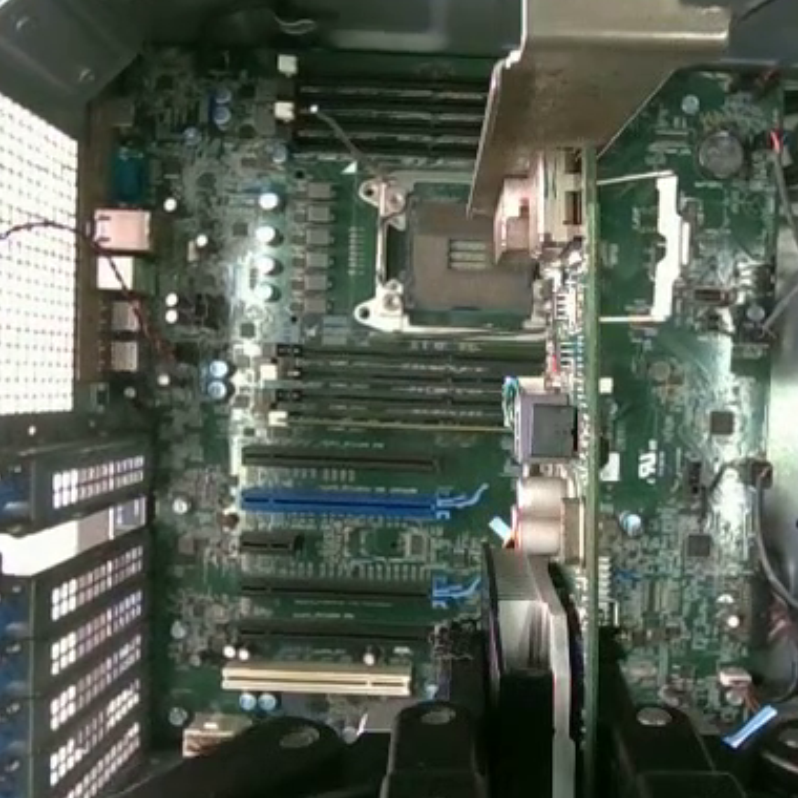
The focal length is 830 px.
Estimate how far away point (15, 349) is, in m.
0.30
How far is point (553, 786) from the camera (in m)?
0.12
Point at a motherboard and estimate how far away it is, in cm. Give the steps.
Location: (397, 385)
Endpoints: (126, 394), (762, 413)
Span in pixels = sqrt((762 - 126)^2 + (413 - 394)^2) = 636 px
Physical span: about 29.5 cm
Distance from the camera = focal length * physical span / span in pixels = 830 * 29.5 / 636 = 38.5 cm
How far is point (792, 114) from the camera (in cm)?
39.7
